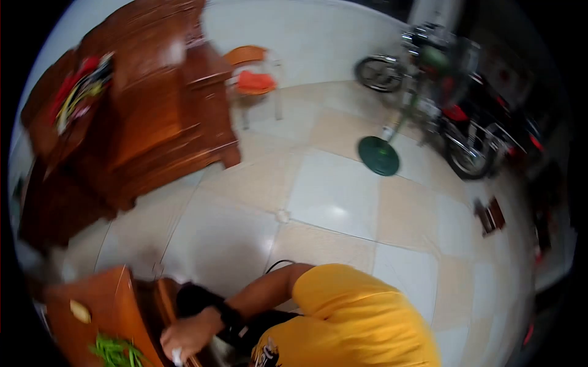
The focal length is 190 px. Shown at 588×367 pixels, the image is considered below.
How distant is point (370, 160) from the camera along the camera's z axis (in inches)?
53.27

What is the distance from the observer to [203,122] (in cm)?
80.5

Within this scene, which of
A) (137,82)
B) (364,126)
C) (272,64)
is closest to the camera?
(137,82)

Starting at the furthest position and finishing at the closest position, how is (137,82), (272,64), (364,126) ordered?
1. (364,126)
2. (272,64)
3. (137,82)

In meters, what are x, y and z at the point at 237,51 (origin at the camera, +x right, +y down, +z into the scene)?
(-0.405, -0.918, 1.025)

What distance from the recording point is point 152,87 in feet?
2.375

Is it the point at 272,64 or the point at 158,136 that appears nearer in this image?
the point at 158,136

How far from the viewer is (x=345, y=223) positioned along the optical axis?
1.076 metres

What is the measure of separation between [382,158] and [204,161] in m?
1.287

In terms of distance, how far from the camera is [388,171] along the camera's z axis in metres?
1.338

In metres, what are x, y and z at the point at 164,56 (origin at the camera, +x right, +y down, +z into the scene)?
(-0.814, -0.790, 0.744)

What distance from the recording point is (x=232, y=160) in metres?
1.122

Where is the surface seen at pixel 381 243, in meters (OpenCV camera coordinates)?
(0.513, 0.363, 1.017)

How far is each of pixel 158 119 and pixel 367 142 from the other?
1.451 m

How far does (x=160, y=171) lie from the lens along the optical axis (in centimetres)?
87.3

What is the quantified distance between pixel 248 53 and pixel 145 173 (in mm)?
1053

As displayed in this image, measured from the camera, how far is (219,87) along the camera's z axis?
73.7 centimetres

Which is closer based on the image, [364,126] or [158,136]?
[158,136]

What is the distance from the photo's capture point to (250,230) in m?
0.964

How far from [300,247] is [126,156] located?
109.5 centimetres

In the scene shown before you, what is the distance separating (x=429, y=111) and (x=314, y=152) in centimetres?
127.1

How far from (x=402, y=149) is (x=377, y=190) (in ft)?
1.935
